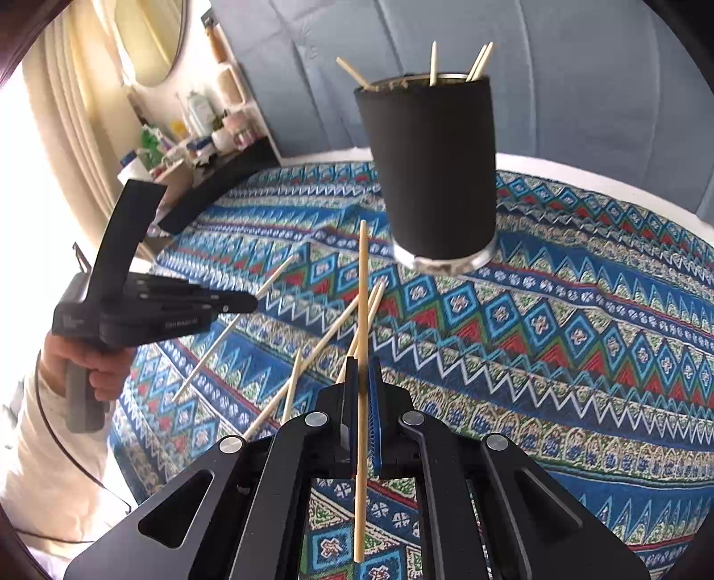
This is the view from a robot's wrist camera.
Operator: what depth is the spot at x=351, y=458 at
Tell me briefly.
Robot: About 6.4 centimeters.
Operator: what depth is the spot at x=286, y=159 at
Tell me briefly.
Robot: About 62.8 centimeters.
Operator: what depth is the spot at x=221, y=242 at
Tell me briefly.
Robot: About 40.9 centimeters.
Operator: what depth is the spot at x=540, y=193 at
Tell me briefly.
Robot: About 28.6 centimeters.
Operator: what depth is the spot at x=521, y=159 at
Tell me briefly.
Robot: About 33.8 centimeters.
